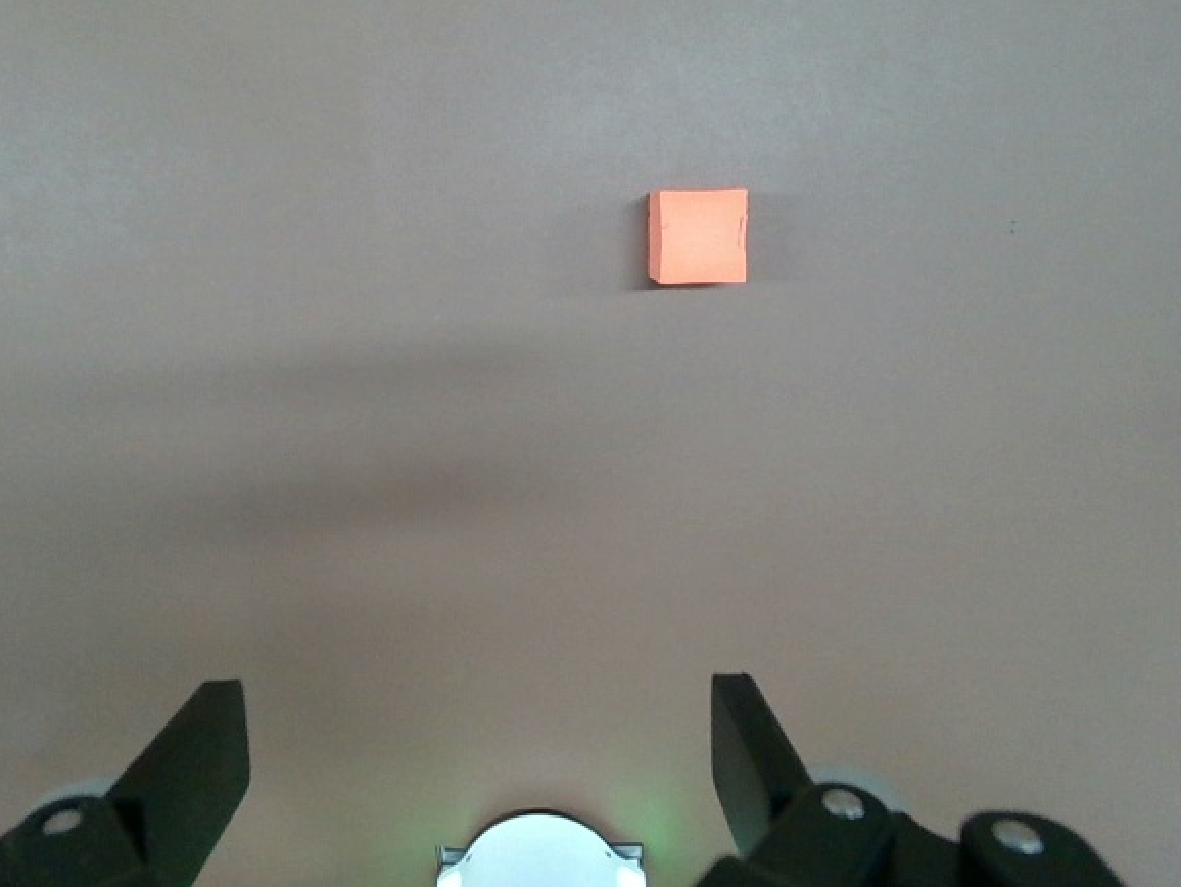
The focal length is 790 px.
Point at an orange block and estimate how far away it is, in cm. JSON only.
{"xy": [697, 227], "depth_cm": 54.5}
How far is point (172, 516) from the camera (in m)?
0.653
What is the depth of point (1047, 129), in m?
0.557
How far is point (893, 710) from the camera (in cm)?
66.8
